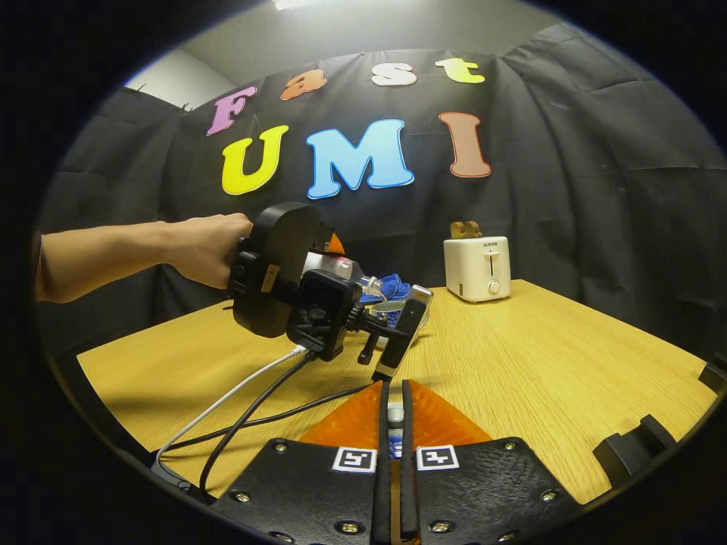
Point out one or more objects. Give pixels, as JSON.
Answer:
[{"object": "lid", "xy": [395, 415]}]

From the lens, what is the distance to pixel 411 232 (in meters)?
0.688

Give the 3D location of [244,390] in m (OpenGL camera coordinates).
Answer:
(-0.146, -0.155, -0.229)

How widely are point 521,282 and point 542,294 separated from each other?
0.494 ft

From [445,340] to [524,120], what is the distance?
0.900 meters

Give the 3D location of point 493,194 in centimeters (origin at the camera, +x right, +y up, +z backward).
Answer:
(39.7, 28.4, -64.1)

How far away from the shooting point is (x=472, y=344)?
0.298 metres

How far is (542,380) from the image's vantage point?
173 mm

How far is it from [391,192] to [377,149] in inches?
7.00

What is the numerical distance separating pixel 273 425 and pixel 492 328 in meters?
0.336

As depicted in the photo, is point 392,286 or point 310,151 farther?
point 310,151

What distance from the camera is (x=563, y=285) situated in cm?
54.8

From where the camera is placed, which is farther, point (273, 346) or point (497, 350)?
point (273, 346)

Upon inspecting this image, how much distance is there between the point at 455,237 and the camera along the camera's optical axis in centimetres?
57.4

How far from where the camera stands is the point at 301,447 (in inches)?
2.55

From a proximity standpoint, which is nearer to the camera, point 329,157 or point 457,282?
point 457,282

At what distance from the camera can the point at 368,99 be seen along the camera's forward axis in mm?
671

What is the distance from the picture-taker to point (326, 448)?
6.6 cm
